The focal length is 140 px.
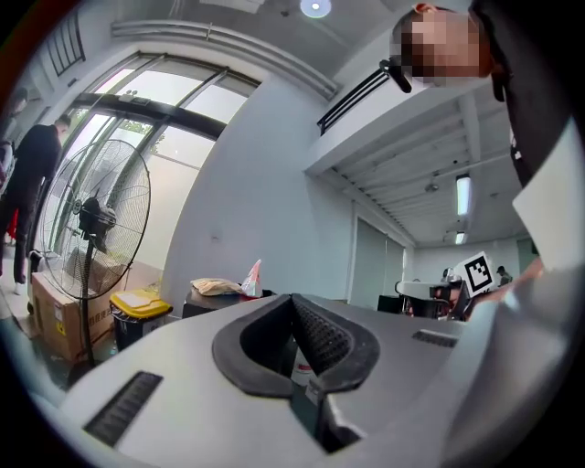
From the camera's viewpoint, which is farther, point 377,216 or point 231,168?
point 377,216

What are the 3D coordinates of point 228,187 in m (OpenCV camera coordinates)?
(-0.646, -0.445, 1.295)

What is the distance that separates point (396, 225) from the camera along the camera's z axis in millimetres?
3163

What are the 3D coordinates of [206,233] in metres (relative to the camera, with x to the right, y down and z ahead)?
(-0.784, 0.019, 1.148)

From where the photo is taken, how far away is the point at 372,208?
99.59 inches

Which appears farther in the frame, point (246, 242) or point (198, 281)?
point (246, 242)

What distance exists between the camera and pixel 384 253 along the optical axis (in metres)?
3.086

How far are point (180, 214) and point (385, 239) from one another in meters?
4.082

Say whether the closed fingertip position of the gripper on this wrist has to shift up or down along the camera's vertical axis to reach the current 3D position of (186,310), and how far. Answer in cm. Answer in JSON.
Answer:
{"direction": "down", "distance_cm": 26.5}

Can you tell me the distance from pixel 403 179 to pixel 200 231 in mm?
2844

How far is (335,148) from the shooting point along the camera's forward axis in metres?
1.356

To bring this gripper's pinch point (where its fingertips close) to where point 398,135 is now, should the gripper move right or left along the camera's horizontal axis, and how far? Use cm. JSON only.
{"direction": "right", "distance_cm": 122.9}

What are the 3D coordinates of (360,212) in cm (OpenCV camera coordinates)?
(134.6, -37.2, 251.4)

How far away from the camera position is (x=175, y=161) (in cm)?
128.5

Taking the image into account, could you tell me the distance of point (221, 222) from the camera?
4.045 ft

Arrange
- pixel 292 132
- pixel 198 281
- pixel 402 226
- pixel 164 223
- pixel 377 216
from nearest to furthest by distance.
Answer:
pixel 198 281
pixel 164 223
pixel 292 132
pixel 377 216
pixel 402 226

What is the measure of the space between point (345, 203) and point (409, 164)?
1.170m

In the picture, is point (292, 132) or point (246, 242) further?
point (292, 132)

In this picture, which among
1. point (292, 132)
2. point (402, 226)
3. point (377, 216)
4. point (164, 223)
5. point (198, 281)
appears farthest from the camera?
point (402, 226)

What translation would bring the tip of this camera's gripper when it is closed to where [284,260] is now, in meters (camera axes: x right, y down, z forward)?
(-0.086, 0.270, 1.423)

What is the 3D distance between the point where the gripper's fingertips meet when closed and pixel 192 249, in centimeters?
131.0

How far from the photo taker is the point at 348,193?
2.183 meters

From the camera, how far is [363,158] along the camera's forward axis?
1.676 meters

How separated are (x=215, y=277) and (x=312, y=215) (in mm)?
1351

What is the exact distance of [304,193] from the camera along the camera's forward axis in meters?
1.801

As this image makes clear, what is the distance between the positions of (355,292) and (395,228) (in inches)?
83.66

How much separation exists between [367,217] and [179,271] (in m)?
3.166
